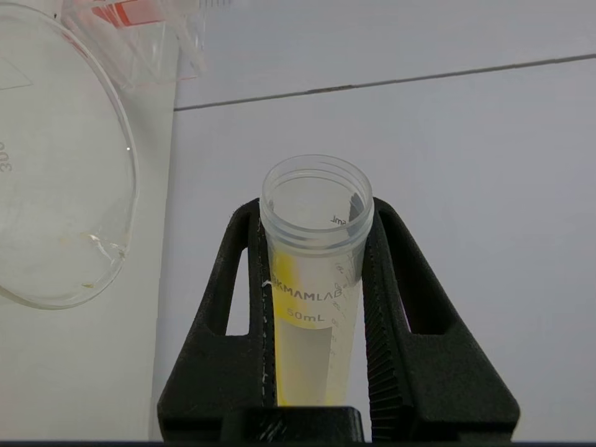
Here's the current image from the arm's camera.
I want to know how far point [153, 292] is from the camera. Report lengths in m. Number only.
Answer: 0.364
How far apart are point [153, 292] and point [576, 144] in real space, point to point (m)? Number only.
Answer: 0.402
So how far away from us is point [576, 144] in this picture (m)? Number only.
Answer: 0.368
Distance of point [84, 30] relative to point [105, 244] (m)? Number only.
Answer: 0.153
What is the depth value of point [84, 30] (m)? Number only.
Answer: 0.280
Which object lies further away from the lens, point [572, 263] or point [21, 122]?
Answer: point [572, 263]
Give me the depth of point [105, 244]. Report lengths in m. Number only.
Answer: 0.296
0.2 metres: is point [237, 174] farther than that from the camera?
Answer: yes
